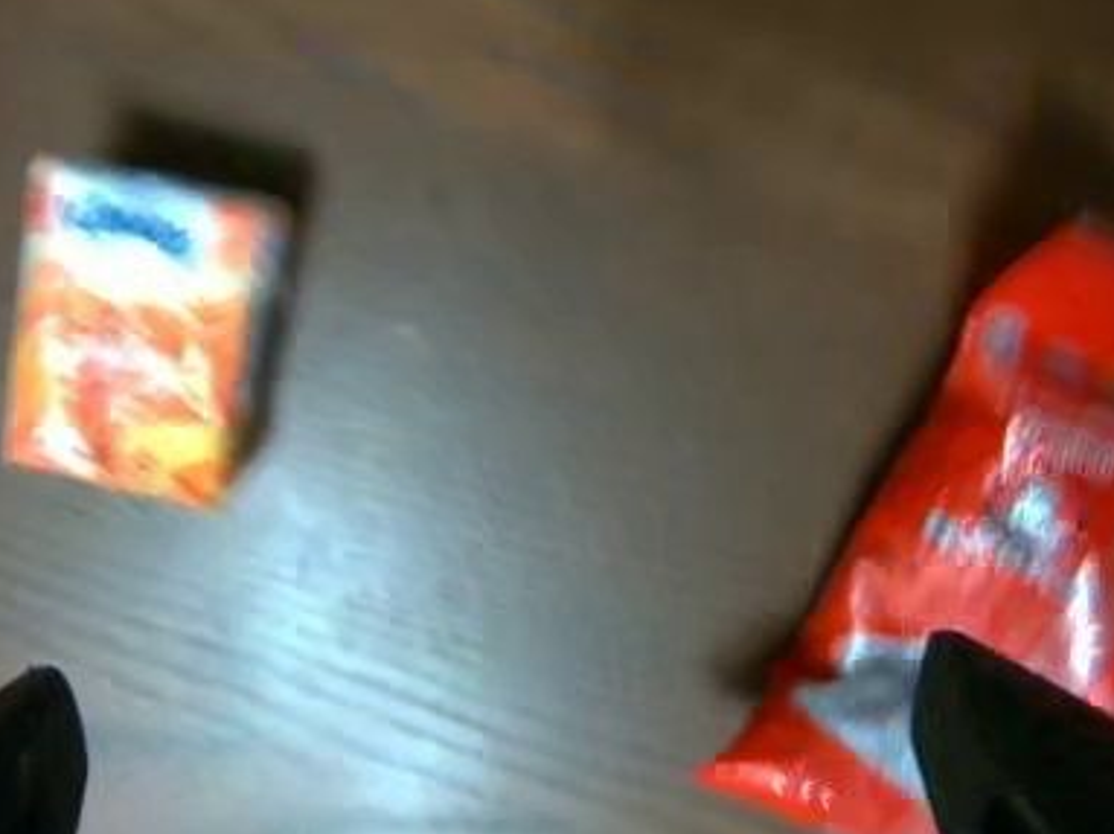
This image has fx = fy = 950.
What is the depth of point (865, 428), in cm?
22.9
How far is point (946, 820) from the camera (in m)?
0.083
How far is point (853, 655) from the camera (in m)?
0.223
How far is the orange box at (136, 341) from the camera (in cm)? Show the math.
True size ≈ 7.4 cm
Edges: (109, 487), (168, 176)
Size in the image = √((168 − 109)² + (487 − 176)²) = 317 px
Distance from the camera = focal length × true size / size in the image = 950 × 7.4 / 317 = 22.2 cm
